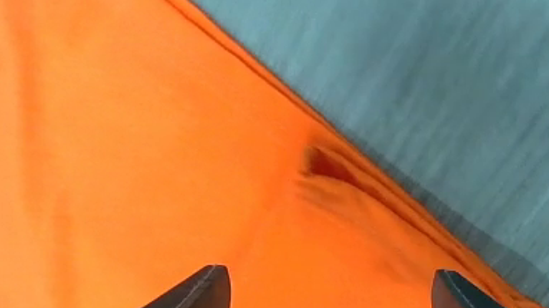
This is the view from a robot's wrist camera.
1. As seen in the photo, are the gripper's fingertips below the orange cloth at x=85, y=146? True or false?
True.
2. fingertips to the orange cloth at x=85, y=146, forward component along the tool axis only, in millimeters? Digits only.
96
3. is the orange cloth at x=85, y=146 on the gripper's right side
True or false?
False.
